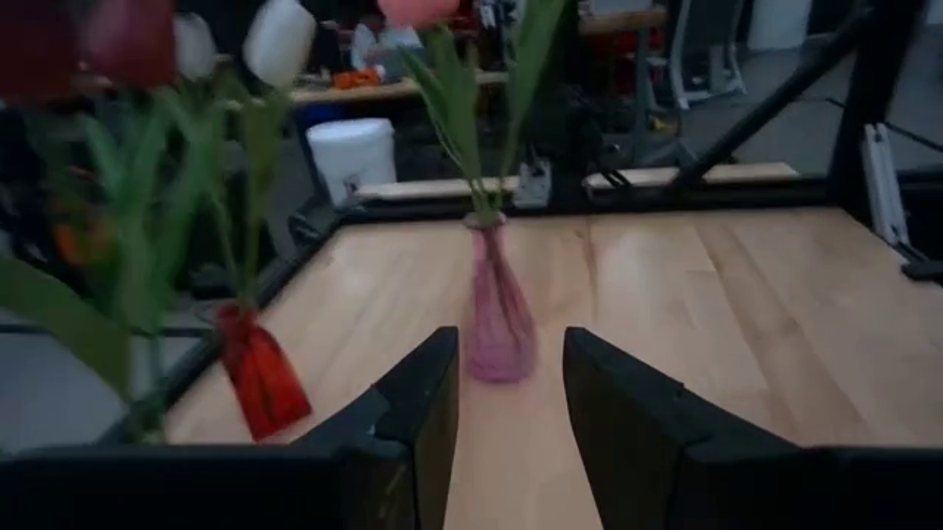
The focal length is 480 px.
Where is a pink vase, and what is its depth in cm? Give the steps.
Position in the image: (500, 315)
Edges: (500, 225), (500, 383)
Size in pixels = 383 - 225 = 158 px
Physical size ≈ 14.0 cm
Depth = focal length * physical size / size in pixels = 480 * 14.0 / 158 = 42.5 cm
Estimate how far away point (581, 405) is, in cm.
9.3
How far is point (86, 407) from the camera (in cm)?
171.1
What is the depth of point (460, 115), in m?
0.305
